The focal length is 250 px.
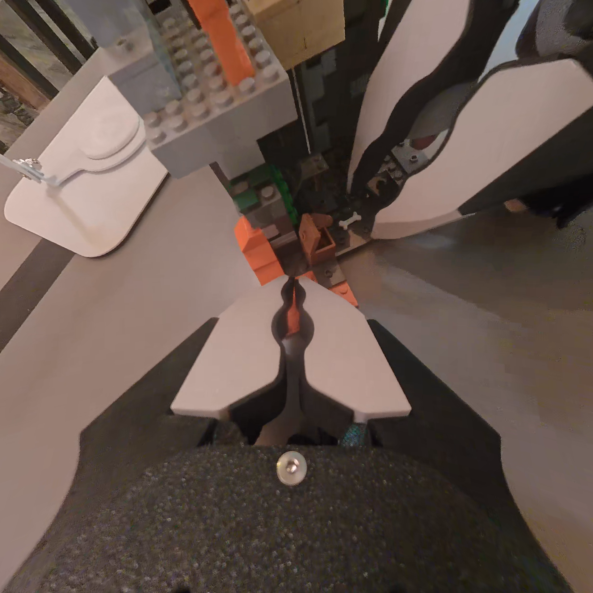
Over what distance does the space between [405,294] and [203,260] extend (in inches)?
5.42

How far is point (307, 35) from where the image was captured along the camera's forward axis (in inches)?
3.71

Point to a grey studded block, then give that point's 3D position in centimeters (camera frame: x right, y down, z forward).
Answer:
[224, 106], at (-2.2, -5.8, 7.6)

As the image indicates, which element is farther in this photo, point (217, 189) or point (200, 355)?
point (217, 189)

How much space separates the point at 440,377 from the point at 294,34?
0.527 feet

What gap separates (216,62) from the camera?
82 mm

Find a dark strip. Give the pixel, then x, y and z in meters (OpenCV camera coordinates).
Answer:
(25, 272), at (-0.234, -0.020, 0.215)

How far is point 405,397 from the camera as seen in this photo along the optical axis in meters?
0.068

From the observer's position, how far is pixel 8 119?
5.736ft

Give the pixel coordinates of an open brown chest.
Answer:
[317, 240]

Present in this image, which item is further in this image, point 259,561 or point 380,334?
point 380,334

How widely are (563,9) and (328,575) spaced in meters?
0.142

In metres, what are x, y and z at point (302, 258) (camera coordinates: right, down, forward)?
(0.004, -0.024, 0.157)

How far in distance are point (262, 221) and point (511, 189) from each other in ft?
0.278

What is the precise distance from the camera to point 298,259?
0.157 m

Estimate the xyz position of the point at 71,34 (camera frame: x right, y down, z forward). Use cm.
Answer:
(-82.8, -96.4, 91.6)

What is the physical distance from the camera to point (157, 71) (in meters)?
0.074

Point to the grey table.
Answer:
(449, 321)

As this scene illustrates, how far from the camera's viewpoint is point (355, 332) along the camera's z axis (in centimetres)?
8.9

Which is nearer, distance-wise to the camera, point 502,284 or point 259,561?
point 259,561

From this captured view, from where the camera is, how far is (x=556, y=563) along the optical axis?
98 mm
